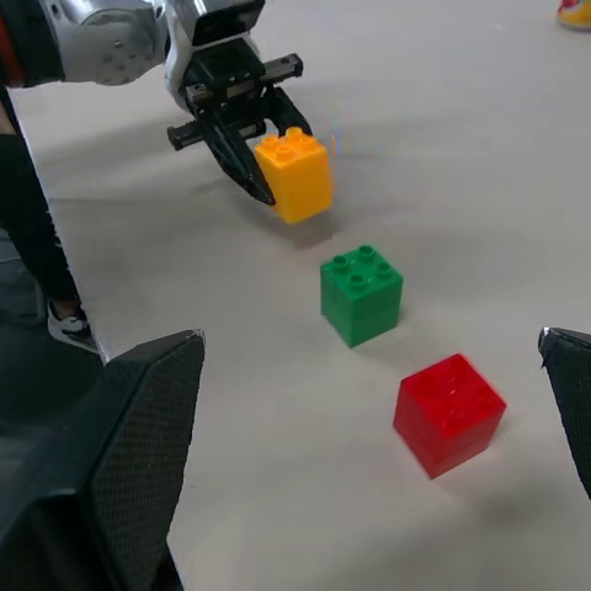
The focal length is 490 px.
1. Suppose the robot spins its wrist half a turn around the camera's viewing axis. Would the red cube seen at column 446, row 410 then appear right or left of the yellow-orange cube seen at column 292, row 175?
left
2. Which way, right or left, would the yellow-orange cube seen at column 292, row 175 travel in the picture if someone kicked it straight away from the red cube seen at column 446, row 410?
left
3. Reading the picture as a north-up map, is the yellow-orange cube seen at column 292, row 175 further south than the green cube seen at column 361, row 296?
no
